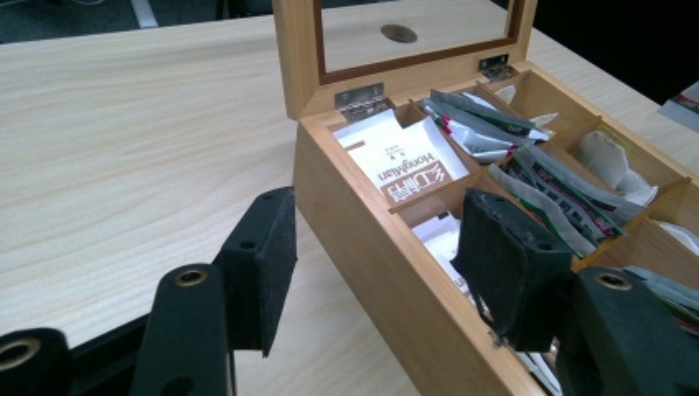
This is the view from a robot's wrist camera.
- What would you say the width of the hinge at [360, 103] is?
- It measures about 0.8 inches.
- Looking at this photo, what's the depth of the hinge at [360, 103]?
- 9.1 inches or so.
